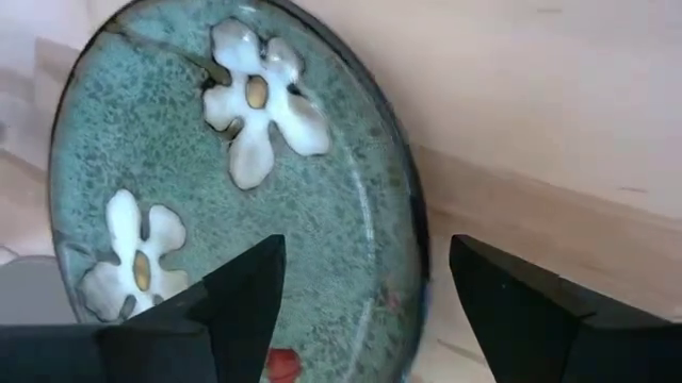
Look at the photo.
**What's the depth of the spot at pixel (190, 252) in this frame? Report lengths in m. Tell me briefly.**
The spot at pixel (190, 252) sits 0.181 meters from the camera.

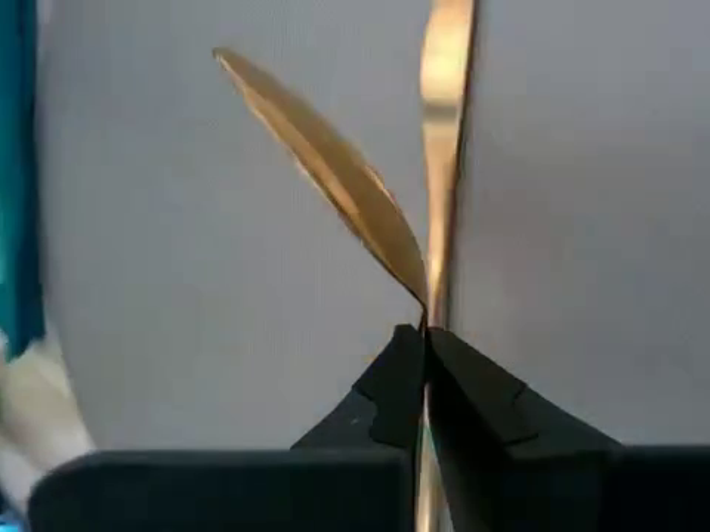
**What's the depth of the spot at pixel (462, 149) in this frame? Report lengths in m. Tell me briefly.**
The spot at pixel (462, 149) sits 0.133 meters from the camera.

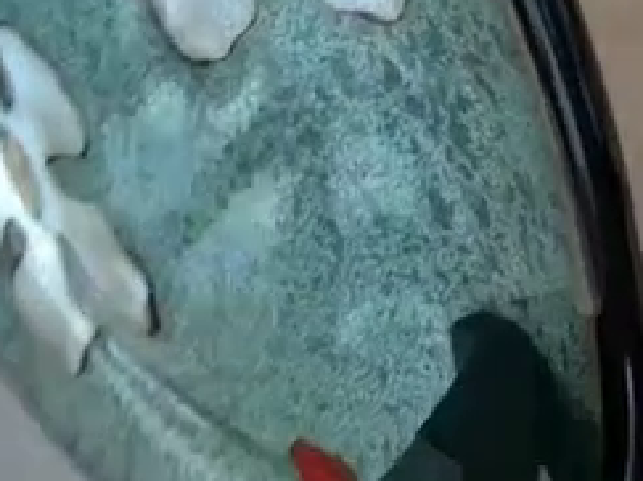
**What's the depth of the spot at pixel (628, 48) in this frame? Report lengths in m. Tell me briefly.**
The spot at pixel (628, 48) sits 0.176 meters from the camera.

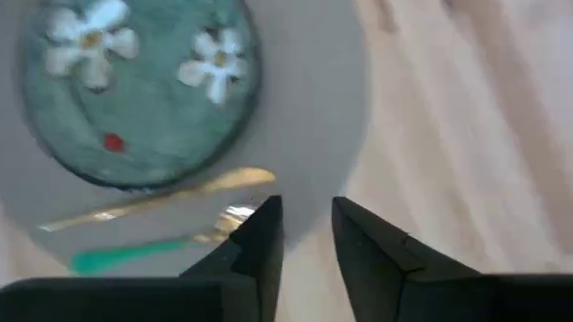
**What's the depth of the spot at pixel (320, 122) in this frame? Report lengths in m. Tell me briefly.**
The spot at pixel (320, 122) sits 0.278 meters from the camera.

